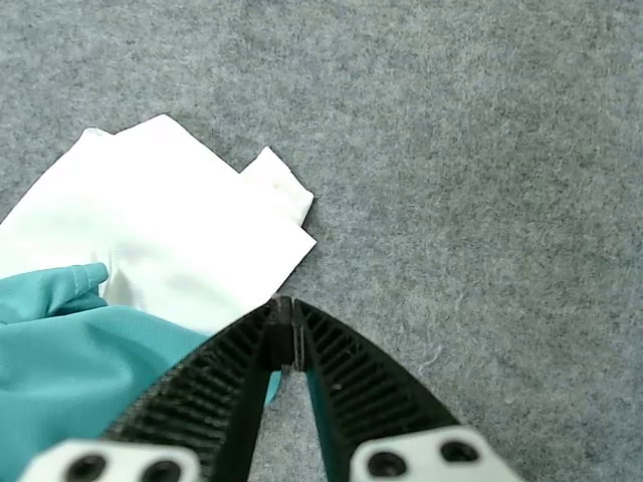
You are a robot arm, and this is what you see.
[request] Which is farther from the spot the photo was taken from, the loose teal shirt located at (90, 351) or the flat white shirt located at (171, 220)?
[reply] Looks like the flat white shirt.
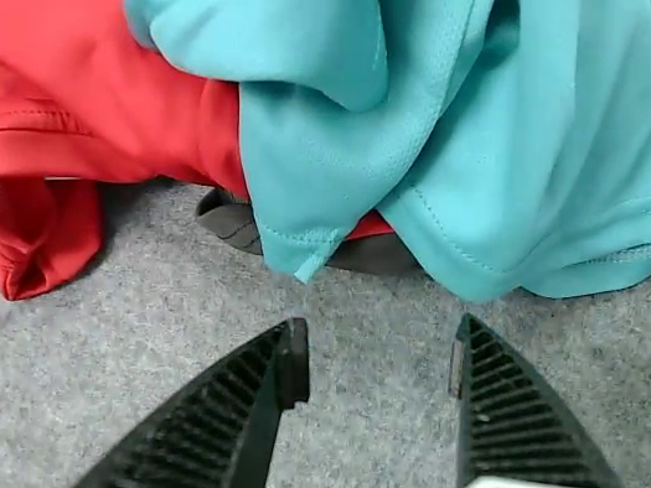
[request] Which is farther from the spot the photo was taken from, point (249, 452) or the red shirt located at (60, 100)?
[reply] Looks like the red shirt located at (60, 100).
